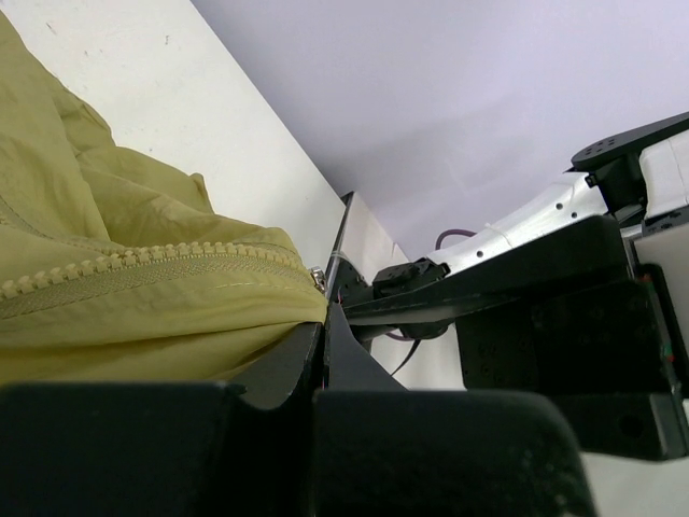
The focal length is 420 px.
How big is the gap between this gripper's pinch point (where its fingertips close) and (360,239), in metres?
0.557

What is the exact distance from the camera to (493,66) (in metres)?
0.598

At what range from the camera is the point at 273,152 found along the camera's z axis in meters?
0.593

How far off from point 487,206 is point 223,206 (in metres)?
0.477

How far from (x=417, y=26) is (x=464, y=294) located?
53.1 centimetres

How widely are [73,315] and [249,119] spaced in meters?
0.506

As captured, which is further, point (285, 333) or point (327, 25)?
point (327, 25)

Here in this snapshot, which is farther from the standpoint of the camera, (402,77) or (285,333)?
(402,77)

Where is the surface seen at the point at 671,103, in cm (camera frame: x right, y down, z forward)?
(46.8, -22.4, 59.3)

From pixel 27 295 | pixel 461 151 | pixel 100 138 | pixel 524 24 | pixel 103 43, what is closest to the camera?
pixel 27 295

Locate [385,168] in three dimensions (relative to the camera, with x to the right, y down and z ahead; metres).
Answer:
(0.073, -0.158, 0.720)

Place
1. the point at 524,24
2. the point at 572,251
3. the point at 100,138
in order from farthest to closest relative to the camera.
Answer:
the point at 524,24, the point at 100,138, the point at 572,251

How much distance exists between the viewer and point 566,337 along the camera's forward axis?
0.160 m

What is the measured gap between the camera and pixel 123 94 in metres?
0.395

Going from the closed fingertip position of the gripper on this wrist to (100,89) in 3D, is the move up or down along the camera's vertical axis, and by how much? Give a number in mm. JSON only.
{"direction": "up", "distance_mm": 171}

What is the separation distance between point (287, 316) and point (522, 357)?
10.9 centimetres

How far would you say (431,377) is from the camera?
0.735 meters

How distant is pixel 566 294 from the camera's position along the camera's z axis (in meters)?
0.163

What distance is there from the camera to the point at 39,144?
0.230 meters

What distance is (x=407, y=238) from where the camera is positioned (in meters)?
0.804

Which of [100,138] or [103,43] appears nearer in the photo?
[100,138]

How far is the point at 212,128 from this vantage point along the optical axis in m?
0.493

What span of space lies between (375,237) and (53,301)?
0.660 metres

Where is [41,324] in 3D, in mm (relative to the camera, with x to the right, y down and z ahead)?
(-83, 17, 114)

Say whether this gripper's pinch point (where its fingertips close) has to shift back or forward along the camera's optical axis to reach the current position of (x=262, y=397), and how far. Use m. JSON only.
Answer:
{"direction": "back", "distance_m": 0.079}

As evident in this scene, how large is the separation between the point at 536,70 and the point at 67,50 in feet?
1.871

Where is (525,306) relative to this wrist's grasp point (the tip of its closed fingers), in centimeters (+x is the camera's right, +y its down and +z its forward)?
(8.4, 0.2, 2.9)
